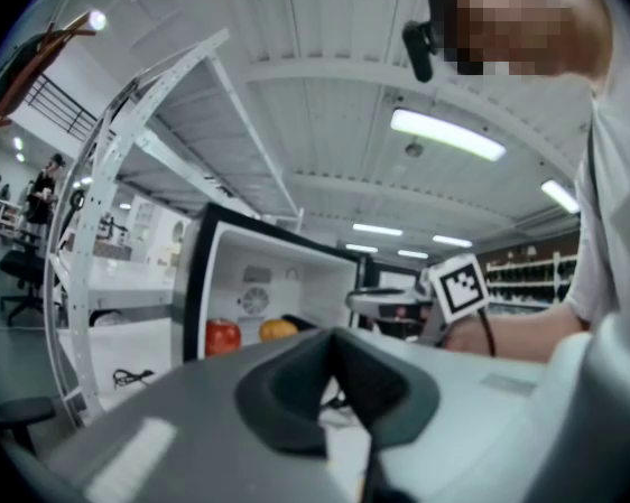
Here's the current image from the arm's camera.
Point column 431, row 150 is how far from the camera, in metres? roughly 1.645m
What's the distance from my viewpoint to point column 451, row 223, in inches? roughly 134.5in
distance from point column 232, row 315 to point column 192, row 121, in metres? roughly 1.025m
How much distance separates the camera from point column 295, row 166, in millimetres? roughly 2665mm
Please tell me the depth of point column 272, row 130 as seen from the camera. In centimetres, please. roughly 184.0cm
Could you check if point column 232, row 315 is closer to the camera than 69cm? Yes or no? yes
